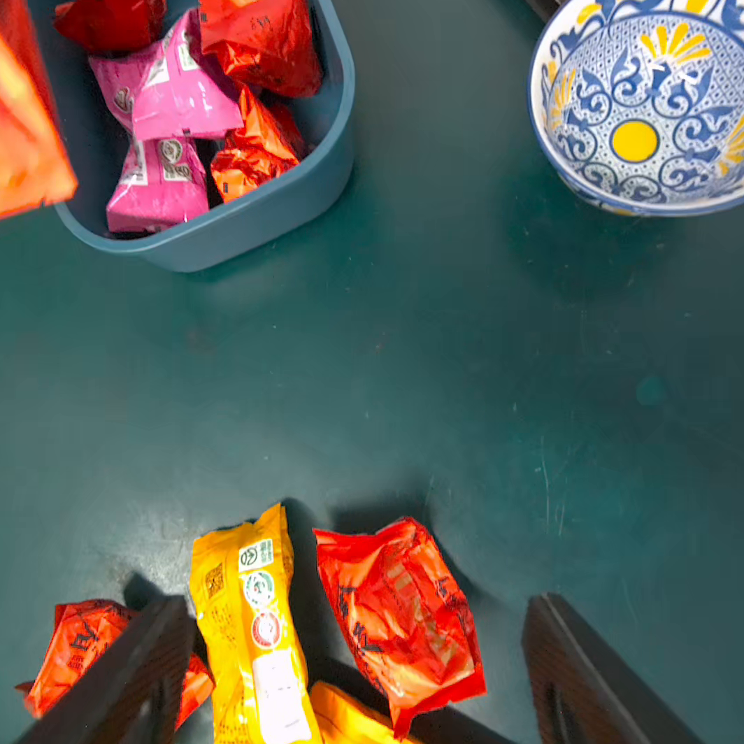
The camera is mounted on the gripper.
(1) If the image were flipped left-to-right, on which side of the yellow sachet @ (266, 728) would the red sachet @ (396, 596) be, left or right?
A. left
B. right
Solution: A
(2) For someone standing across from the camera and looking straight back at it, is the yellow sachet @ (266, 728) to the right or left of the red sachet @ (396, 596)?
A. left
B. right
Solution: B
